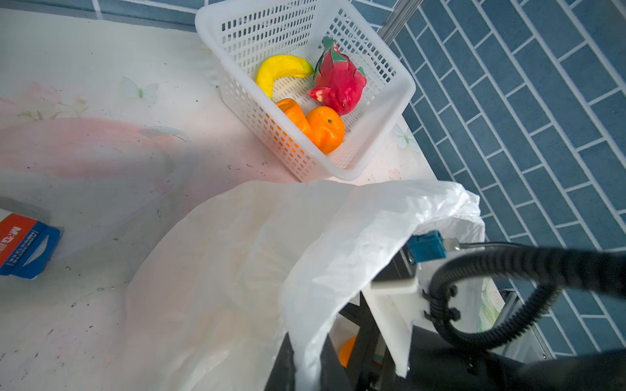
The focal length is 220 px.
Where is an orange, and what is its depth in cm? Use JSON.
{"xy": [327, 135], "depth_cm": 35.2}
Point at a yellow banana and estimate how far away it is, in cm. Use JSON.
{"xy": [283, 65], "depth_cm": 38.3}
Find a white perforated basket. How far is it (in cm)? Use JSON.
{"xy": [246, 30], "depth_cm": 31.6}
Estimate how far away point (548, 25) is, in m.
0.40
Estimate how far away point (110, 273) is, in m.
0.23
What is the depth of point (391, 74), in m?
0.45
